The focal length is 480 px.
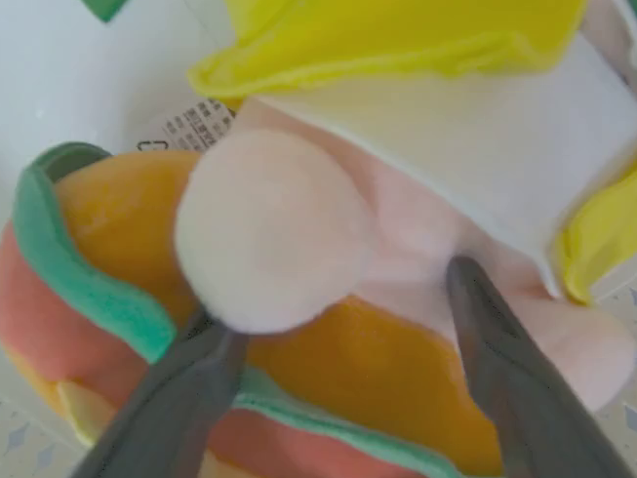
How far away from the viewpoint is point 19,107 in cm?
16.0

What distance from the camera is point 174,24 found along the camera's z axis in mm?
146

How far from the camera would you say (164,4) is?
14.4 centimetres

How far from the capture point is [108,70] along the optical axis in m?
0.15

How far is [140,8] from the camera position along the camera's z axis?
0.473 feet

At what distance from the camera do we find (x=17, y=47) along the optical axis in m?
0.15

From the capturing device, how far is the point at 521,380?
71 mm

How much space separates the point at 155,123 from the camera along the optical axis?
15.9cm

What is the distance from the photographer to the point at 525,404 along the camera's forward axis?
0.07m
